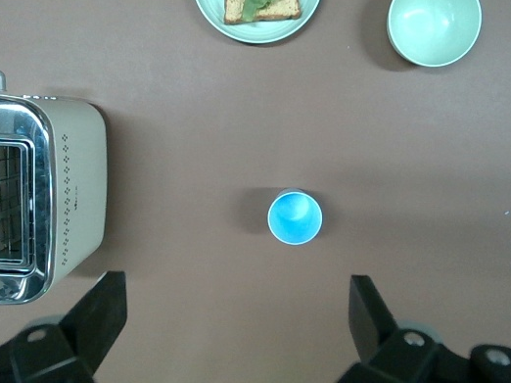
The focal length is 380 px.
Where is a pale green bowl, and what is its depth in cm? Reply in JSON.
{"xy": [434, 15], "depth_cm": 57.9}
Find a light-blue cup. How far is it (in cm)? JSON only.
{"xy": [295, 215], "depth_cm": 61.0}
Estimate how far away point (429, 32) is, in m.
0.584
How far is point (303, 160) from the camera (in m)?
0.617
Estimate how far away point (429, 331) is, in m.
0.650
